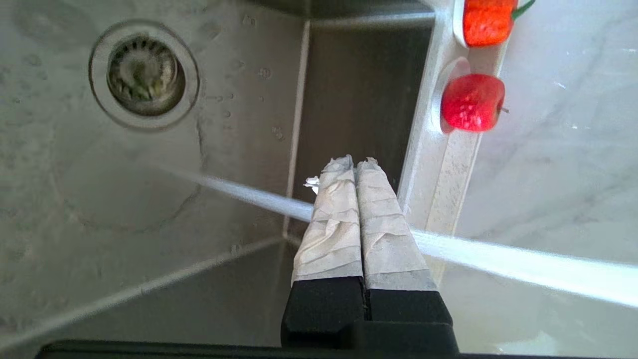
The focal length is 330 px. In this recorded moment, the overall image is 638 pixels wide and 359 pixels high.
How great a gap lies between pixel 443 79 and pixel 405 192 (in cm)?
16.4

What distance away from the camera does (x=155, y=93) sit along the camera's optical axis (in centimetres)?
38.9

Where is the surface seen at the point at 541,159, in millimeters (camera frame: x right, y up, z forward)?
(319, 32, 464)

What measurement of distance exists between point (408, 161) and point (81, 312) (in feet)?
1.483

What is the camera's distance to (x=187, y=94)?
0.418 m

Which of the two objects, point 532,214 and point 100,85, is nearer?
point 100,85

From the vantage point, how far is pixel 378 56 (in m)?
0.466

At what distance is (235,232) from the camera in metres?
0.532

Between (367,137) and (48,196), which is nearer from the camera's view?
(48,196)

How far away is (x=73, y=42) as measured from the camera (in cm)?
31.7

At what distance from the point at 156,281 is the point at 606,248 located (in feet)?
2.008

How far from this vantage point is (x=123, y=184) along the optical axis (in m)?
0.383

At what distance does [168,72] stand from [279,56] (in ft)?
0.597

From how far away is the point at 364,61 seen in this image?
1.576ft

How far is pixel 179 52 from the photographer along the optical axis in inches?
15.67

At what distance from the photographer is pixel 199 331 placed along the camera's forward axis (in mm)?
397

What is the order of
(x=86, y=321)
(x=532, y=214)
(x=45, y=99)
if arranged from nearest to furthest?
1. (x=45, y=99)
2. (x=86, y=321)
3. (x=532, y=214)

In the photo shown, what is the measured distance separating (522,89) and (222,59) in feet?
1.396

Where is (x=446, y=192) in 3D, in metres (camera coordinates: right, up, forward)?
(0.212, -0.016, 0.543)

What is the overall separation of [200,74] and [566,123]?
49.6 cm

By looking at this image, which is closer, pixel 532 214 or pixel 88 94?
pixel 88 94

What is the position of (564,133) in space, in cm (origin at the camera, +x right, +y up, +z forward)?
(33.7, 6.7, 44.2)

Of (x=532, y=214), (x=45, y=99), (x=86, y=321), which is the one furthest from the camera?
(x=532, y=214)
